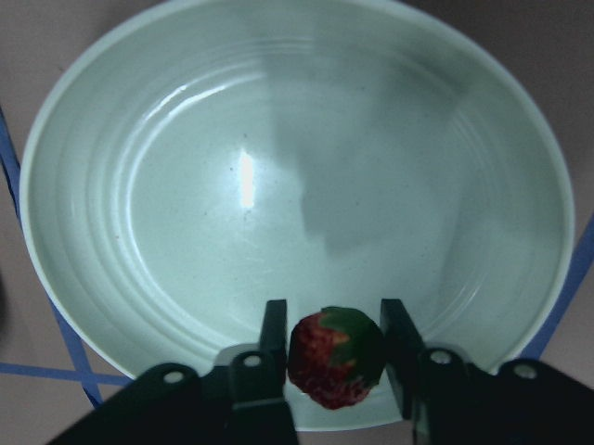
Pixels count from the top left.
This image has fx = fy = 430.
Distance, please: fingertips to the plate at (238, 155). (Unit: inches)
2.8 inches
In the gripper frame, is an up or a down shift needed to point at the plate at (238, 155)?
up
